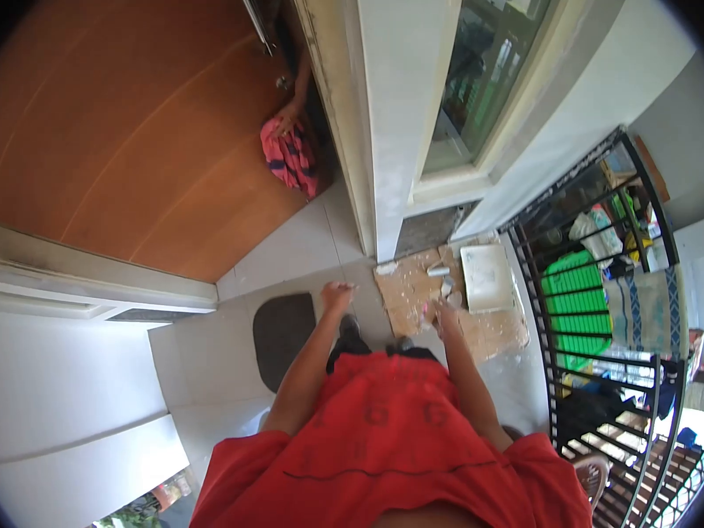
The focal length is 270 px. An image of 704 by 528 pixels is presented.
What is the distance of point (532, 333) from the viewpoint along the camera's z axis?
1242 mm

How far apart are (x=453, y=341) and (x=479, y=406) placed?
16.9 cm

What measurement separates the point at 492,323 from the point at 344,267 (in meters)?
0.857

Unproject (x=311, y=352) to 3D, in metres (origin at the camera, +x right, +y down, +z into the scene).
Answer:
(-0.072, 0.155, 0.454)

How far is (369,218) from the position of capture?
88.8cm

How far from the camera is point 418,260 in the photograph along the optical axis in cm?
140.6

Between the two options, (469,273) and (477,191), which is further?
(469,273)

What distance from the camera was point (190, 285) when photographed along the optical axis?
4.331 ft

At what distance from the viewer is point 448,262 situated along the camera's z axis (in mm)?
1361

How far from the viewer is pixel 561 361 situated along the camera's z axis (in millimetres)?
1182

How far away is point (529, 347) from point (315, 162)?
4.801 ft

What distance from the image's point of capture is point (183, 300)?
1.227 m

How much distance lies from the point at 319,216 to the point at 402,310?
2.155ft

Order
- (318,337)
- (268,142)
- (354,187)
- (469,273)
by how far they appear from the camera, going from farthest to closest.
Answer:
(469,273) → (268,142) → (354,187) → (318,337)

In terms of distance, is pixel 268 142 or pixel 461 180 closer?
pixel 461 180

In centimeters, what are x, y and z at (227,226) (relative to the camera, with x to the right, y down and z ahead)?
(-56.4, -17.5, 113.0)

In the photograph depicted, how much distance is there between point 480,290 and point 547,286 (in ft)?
1.445

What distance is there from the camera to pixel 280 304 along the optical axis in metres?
1.393

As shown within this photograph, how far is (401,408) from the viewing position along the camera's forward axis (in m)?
0.315

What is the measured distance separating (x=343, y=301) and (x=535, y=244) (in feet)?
4.993

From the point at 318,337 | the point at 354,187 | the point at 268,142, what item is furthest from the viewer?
the point at 268,142

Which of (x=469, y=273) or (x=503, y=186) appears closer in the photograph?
(x=503, y=186)

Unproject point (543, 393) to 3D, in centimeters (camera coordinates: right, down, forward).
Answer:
(118.3, 77.6, 121.2)
